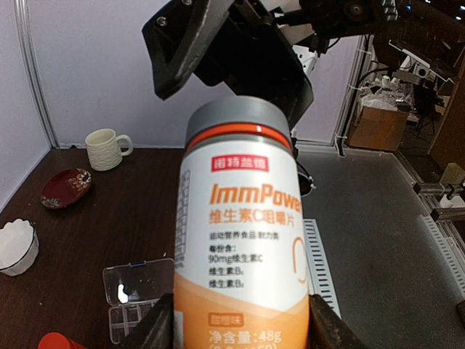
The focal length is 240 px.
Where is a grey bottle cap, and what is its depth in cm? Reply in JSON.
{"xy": [244, 109], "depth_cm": 9.4}
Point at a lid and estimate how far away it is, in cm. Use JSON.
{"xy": [133, 283], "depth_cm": 36.8}
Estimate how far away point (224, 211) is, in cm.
7.7
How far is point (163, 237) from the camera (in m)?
0.467
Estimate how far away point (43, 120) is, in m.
0.660
